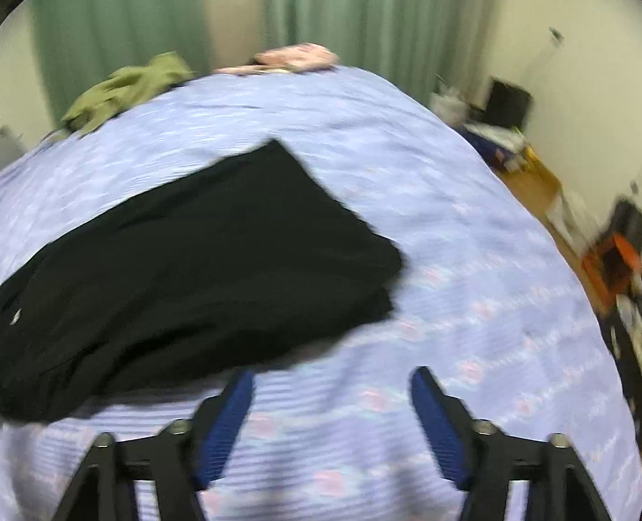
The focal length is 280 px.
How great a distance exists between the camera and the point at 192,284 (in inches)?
9.12

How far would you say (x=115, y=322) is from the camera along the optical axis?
7.98 inches

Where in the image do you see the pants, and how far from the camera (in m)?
(188, 261), 0.250 m

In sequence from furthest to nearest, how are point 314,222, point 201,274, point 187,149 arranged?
point 187,149
point 314,222
point 201,274

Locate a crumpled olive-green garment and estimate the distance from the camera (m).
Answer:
(128,90), 0.716 m

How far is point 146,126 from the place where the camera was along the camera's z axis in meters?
0.547

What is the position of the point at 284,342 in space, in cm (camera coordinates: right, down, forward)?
(-2.7, 5.8, 19.6)

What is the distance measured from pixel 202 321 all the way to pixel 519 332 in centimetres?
29.0

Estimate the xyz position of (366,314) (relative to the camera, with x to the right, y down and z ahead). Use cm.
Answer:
(3.6, 4.2, 22.0)

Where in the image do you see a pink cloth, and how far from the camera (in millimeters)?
(299,58), 847 millimeters

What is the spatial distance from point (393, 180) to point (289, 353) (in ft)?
0.900

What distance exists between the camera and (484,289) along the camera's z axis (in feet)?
0.842

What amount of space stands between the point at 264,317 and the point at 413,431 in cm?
14.0

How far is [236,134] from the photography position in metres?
0.450

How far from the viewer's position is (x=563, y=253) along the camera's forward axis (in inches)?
40.60

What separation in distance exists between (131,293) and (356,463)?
0.789 feet

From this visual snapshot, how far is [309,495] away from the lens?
139 mm

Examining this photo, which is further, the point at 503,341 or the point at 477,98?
the point at 477,98

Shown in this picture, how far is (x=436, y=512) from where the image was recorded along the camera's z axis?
0.413 feet

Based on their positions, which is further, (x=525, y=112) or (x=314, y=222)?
(x=525, y=112)
